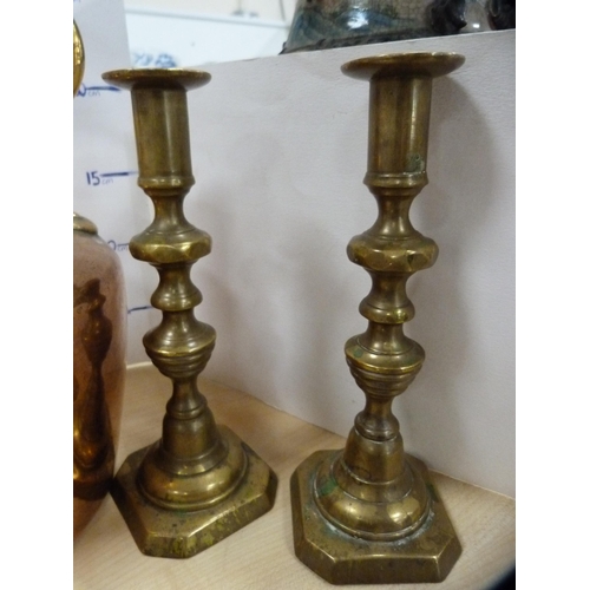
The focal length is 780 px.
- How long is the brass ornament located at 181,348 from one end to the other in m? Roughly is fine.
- ~0.20 metres
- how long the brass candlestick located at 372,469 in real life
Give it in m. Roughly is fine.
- ~0.21 metres
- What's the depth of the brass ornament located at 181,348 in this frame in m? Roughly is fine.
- ~0.32 metres
